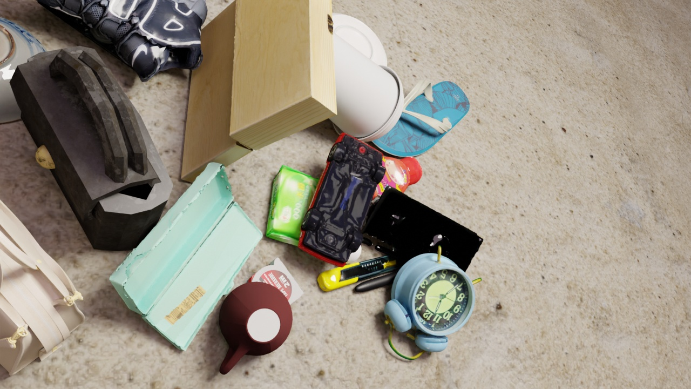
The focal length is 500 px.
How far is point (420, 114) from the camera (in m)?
0.882
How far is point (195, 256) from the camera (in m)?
0.561
